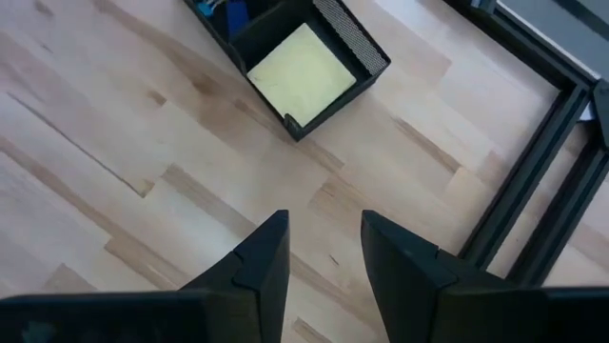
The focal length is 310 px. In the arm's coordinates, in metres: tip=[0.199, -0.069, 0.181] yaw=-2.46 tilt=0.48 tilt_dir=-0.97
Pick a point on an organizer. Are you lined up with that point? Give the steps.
Organizer: at (335, 38)
Where the gripper would land: (305, 212)
Error right in the picture ≈ 0.029 m
Error up in the picture ≈ 0.174 m
Picture right, in the arm's axes = (cos(yaw), sin(yaw)) = (cos(-2.46), sin(-2.46)) = (-0.777, -0.630)
Picture up, in the arm's axes = (-sin(yaw), cos(yaw)) = (0.630, -0.777)
Move = error right × picture right + error up × picture up = 0.029 × (-0.777, -0.630) + 0.174 × (0.630, -0.777) = (0.087, -0.153) m
Target = tip + move = (0.199, -0.069) + (0.087, -0.153) = (0.286, -0.222) m
Length of the move = √(0.087² + (-0.153)²) = 0.176 m
Lined up (within 0.02 m)? 0.176 ≥ 0.02, so no
